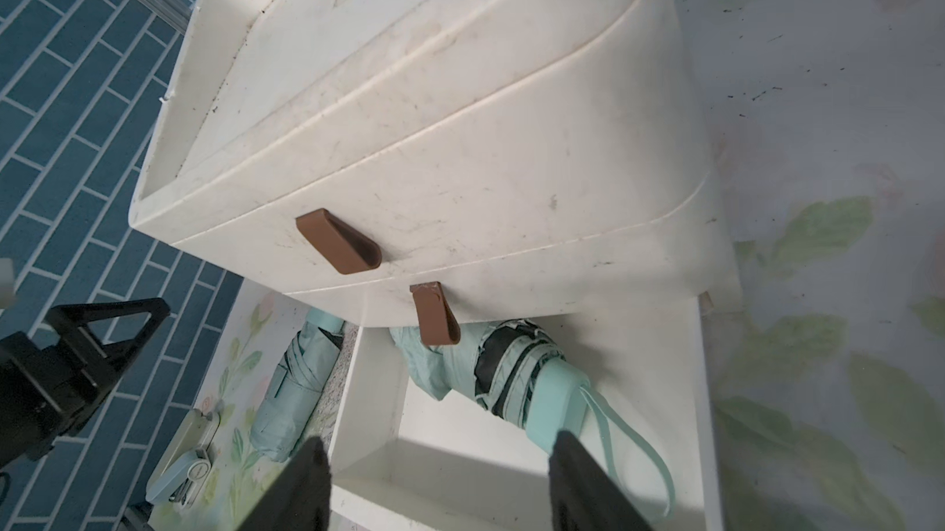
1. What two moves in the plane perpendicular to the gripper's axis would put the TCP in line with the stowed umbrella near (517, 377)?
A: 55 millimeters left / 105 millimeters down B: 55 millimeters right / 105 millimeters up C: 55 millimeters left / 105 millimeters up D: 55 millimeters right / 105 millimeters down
D
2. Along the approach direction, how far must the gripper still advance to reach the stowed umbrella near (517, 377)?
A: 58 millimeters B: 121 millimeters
B
